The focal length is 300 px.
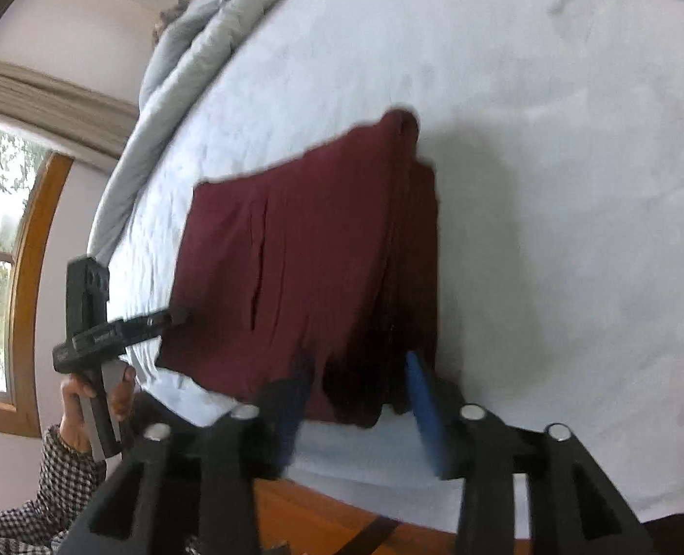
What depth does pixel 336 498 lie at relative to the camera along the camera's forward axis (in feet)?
0.610

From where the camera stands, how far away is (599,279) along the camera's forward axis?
116 mm

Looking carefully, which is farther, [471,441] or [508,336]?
[508,336]

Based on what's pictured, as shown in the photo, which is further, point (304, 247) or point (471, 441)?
point (304, 247)

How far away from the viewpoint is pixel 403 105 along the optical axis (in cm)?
22.8

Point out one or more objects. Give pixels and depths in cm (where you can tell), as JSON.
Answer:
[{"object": "rumpled blanket", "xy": [197, 62], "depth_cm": 58.8}, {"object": "wood-framed window", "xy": [26, 257]}, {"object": "bed", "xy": [552, 160], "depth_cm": 14.2}]

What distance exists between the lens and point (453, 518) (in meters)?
0.134

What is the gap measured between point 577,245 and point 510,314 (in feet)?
0.186

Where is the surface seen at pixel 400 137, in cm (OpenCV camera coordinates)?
(3.1, -7.7, 15.0)

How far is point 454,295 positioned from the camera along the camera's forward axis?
0.168 meters

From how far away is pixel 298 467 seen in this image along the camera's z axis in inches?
8.31

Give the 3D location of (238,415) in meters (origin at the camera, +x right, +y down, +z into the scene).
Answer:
(-0.029, 0.038, 0.074)

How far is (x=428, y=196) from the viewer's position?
179mm

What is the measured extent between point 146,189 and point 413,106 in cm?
76.6

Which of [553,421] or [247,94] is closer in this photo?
[553,421]

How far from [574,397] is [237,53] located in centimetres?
93.4

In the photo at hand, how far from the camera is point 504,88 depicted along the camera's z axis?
0.562 ft

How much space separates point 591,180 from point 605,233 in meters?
0.035
